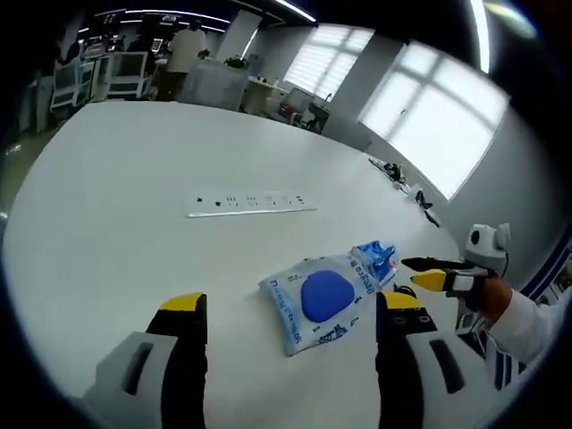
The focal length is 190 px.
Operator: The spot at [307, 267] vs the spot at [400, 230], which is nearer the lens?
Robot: the spot at [307, 267]
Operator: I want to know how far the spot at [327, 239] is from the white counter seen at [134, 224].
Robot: 35.7 cm
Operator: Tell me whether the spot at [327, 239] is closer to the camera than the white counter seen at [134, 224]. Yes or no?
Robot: no
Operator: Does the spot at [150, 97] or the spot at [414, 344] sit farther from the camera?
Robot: the spot at [150, 97]
